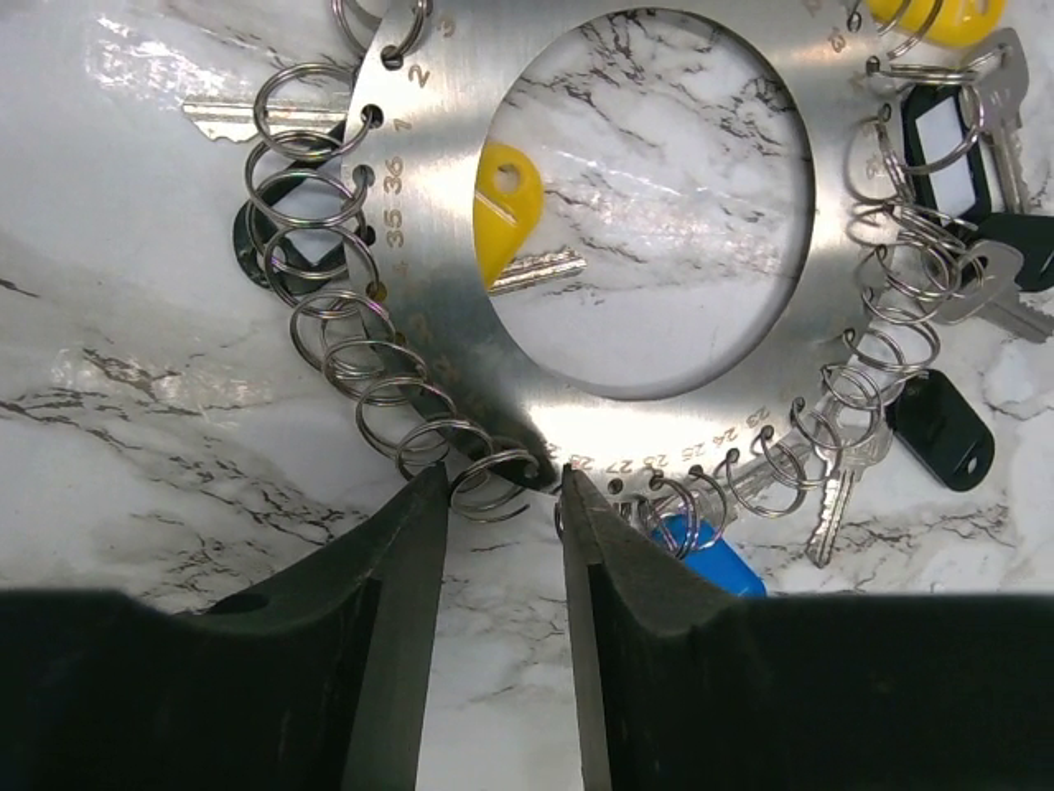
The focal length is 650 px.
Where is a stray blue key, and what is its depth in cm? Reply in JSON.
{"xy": [715, 564], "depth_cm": 17.8}
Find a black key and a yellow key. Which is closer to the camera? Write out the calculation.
Black key: at (934, 421), depth ≈ 18.5 cm
Yellow key: at (511, 193), depth ≈ 14.2 cm
Comparison: 14.2 < 18.5
Closer to the camera: yellow key
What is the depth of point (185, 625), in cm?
4.2
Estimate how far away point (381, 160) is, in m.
0.131
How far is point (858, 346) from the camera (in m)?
0.177
